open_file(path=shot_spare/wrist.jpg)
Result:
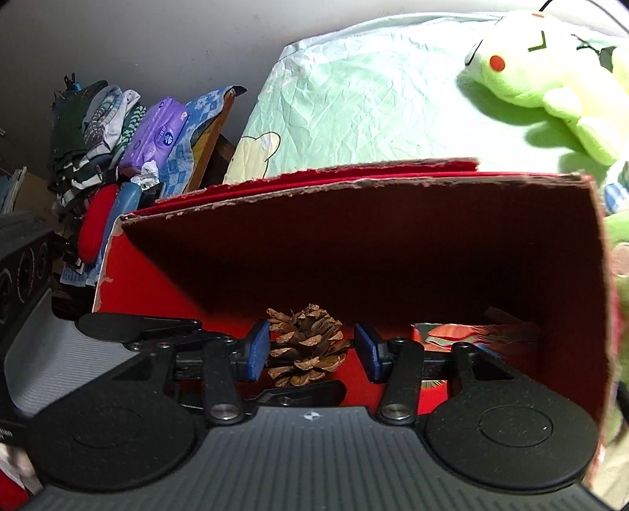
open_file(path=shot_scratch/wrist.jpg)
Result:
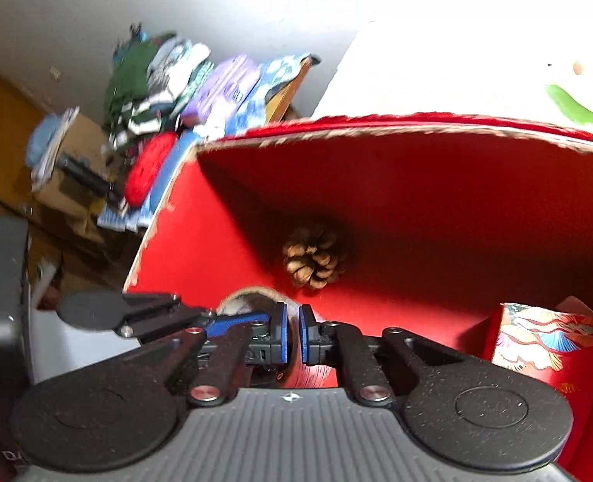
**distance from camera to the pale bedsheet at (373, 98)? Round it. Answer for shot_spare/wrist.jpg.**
approx. 31 centimeters

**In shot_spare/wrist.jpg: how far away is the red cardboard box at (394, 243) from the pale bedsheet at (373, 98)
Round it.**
approx. 22 centimeters

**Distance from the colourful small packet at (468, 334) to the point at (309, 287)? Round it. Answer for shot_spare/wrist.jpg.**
approx. 14 centimeters

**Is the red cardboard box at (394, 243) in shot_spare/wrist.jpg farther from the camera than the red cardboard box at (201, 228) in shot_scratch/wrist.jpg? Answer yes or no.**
no

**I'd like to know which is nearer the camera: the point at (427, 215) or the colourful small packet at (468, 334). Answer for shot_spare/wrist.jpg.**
the point at (427, 215)

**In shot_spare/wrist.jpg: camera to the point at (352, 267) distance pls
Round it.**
approx. 22 centimeters

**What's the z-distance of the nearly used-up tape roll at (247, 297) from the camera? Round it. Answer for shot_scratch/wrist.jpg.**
approx. 20 centimeters

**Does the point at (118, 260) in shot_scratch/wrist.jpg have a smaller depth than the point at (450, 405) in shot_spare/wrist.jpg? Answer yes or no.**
no

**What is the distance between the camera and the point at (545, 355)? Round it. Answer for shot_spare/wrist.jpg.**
approx. 12 centimeters

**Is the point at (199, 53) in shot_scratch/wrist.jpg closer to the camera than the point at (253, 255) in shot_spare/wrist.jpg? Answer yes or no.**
no

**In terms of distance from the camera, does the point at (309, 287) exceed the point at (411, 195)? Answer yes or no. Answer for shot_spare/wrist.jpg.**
yes

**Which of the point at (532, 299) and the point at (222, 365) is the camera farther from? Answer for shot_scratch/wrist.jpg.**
the point at (532, 299)

